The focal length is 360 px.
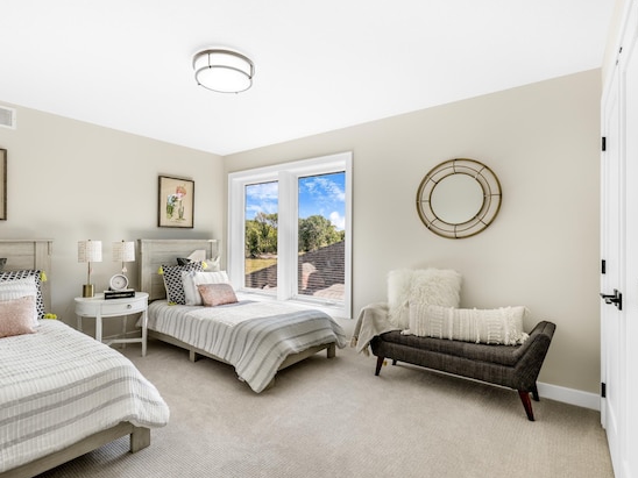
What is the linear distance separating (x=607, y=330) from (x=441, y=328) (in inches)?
39.0

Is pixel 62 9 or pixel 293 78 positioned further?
pixel 293 78

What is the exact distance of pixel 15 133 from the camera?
319cm

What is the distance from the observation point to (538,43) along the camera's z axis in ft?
7.86

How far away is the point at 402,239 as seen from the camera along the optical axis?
141 inches

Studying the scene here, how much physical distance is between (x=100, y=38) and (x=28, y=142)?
1.83m

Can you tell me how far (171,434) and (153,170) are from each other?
3.17 metres

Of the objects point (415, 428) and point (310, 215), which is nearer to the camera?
point (415, 428)

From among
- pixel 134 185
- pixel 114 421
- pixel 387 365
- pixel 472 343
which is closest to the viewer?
pixel 114 421

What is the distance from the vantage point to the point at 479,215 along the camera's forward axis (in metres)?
3.17

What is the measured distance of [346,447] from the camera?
2102 mm

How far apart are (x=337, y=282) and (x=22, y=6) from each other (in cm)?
352

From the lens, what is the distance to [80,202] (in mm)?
3656

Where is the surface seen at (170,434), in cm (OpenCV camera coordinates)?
(-92, 121, 217)

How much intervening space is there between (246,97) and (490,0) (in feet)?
6.39

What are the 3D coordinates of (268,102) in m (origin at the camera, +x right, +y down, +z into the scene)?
(-0.47, -1.25, 3.26)

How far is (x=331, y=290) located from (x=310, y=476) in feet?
8.47

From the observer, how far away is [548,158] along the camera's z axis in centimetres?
289

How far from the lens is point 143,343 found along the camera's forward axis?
3.59 m

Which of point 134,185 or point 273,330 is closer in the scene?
point 273,330

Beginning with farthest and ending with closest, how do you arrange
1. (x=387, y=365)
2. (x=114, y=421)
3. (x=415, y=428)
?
(x=387, y=365)
(x=415, y=428)
(x=114, y=421)

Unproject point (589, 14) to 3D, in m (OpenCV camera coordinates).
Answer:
(1.52, -1.27, 2.10)

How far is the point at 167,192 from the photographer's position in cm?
444
